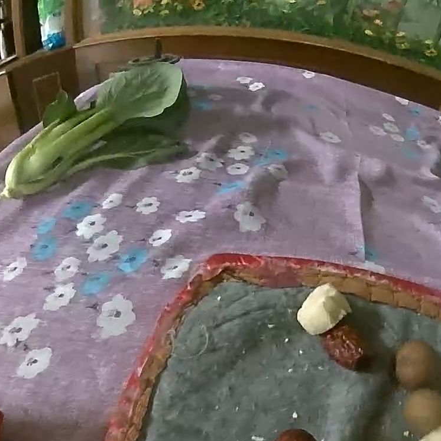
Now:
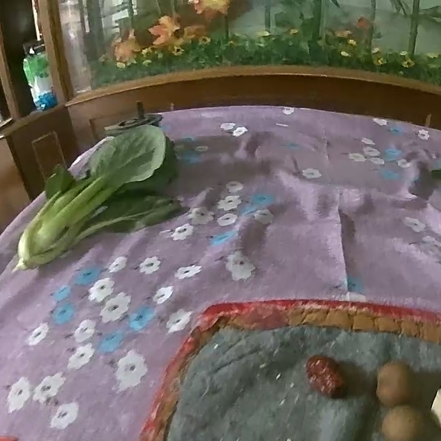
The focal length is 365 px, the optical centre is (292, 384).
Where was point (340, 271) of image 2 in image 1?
[357, 238]
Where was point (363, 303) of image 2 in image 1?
[382, 274]
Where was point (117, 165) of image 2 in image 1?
[125, 99]
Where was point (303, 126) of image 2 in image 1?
[323, 91]
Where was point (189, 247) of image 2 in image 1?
[193, 191]
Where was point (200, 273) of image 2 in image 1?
[203, 219]
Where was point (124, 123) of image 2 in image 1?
[138, 60]
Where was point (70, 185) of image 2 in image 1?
[71, 115]
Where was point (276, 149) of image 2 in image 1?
[294, 108]
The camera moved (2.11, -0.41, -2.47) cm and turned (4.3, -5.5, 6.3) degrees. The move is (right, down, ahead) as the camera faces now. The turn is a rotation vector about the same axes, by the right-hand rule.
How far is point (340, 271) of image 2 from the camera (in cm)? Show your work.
In image 1: (357, 238)
Lens distortion: too large to triangulate
Depth by eye ~ 26.1 cm
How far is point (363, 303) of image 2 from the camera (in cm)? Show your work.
In image 1: (382, 274)
Lens distortion: too large to triangulate
Depth by eye ~ 23.5 cm
